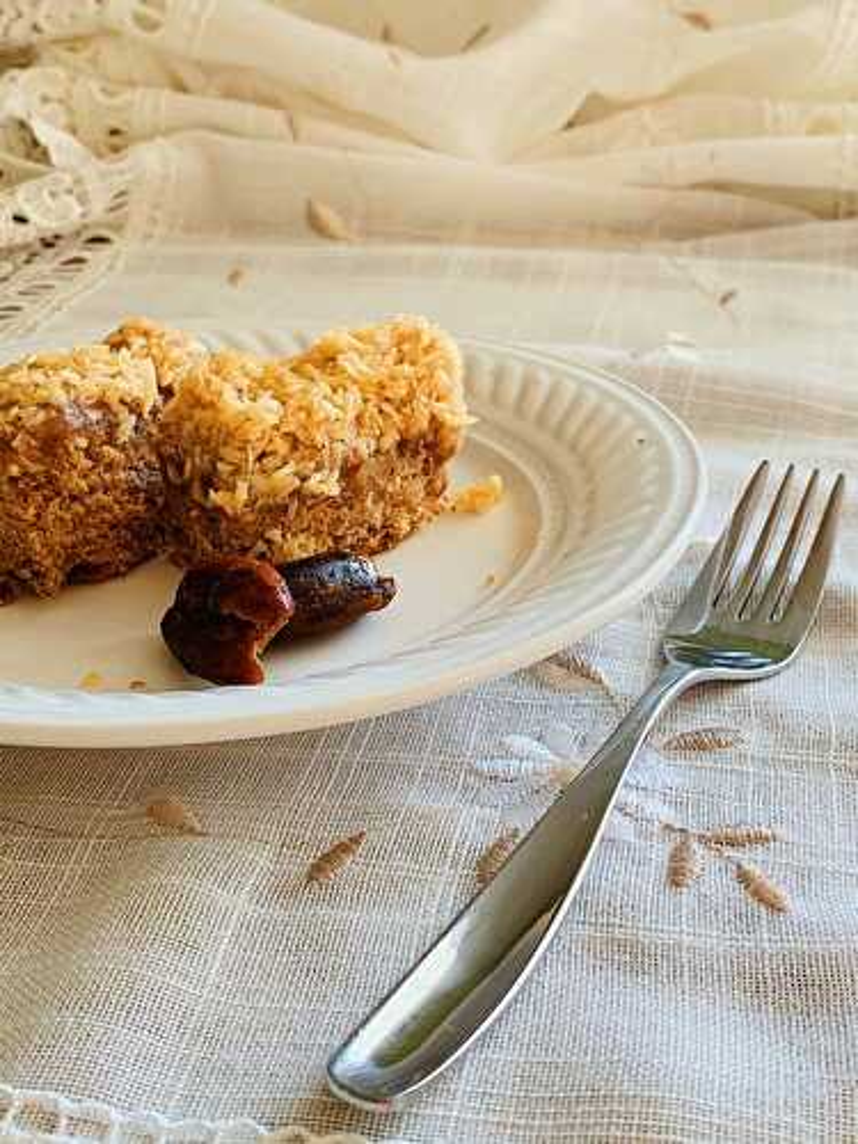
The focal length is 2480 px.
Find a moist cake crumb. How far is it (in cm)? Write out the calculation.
Pixel: (314, 445)
Opposite edges: (168, 497), (461, 392)
Size in the image = √((461 - 168)² + (497 - 392)²) = 311 px
Real size ≈ 7.1 cm
Distance = focal length × real size / size in the image = 2480 × 7.1 / 311 = 56.6 cm
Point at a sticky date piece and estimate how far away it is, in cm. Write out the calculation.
Pixel: (227, 618)
Opposite edges: (188, 669), (268, 563)
Size in the image = √((268 - 188)² + (669 - 563)²) = 133 px
Real size ≈ 2.8 cm
Distance = focal length × real size / size in the image = 2480 × 2.8 / 133 = 52.2 cm
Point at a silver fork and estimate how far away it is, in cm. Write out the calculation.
Pixel: (570, 833)
Opposite edges: (360, 1103), (840, 477)
Size in the image = √((840 - 360)² + (1103 - 477)²) = 789 px
Real size ≈ 14.7 cm
Distance = focal length × real size / size in the image = 2480 × 14.7 / 789 = 46.2 cm
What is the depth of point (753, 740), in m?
0.52
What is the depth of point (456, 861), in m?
0.48
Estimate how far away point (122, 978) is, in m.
0.46
